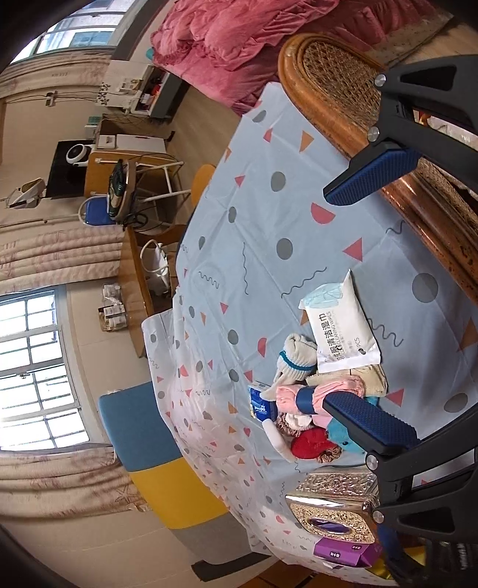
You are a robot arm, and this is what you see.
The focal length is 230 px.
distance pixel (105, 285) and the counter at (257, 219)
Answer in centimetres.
129.1

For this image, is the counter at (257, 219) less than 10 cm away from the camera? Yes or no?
no

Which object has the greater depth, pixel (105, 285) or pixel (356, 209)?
pixel (105, 285)

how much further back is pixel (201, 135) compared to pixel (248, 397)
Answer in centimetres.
87.7

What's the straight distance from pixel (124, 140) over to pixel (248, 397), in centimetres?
213.9

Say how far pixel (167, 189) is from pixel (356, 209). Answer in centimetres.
186.7

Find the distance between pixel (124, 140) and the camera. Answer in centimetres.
134.1

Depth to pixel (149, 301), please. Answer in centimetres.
84.5

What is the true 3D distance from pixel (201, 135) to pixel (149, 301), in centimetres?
132.0

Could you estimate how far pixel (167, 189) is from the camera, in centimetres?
165.4

